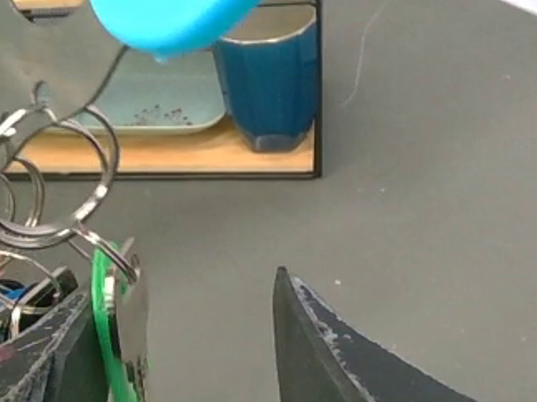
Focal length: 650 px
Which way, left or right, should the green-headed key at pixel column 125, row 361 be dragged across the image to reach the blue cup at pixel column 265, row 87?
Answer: right
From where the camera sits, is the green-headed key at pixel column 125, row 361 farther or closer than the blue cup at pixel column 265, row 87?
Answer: closer
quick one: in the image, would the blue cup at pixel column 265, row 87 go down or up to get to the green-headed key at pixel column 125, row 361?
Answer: down
